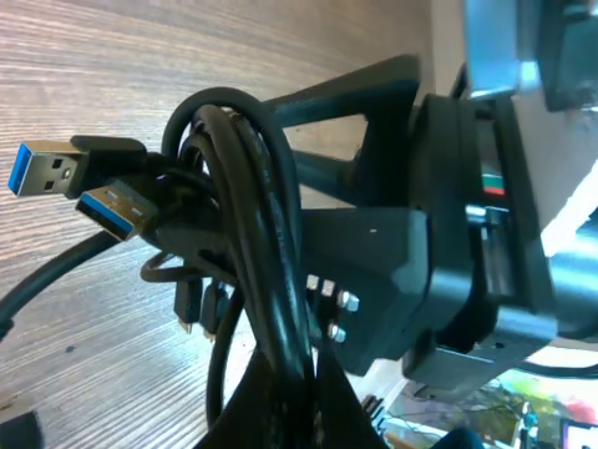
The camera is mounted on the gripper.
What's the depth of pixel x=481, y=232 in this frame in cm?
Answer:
Approximately 10.5 centimetres
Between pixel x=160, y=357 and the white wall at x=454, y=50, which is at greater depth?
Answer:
The white wall at x=454, y=50
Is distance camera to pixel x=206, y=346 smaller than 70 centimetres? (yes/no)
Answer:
Yes
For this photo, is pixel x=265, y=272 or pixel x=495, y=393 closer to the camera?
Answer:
Pixel x=265, y=272
